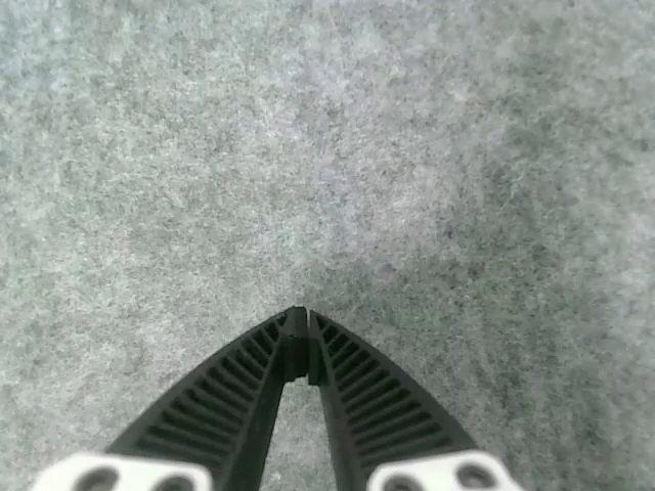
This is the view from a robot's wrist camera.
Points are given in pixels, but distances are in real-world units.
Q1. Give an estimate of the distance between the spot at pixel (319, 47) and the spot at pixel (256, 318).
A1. Roughly 8.5 centimeters

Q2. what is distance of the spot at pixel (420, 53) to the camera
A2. Roughly 14.0 centimeters

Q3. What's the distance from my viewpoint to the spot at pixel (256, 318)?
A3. Roughly 13.5 centimeters

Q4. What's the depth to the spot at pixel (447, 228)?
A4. Roughly 13.4 centimeters

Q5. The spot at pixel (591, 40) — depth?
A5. Roughly 13.7 centimeters

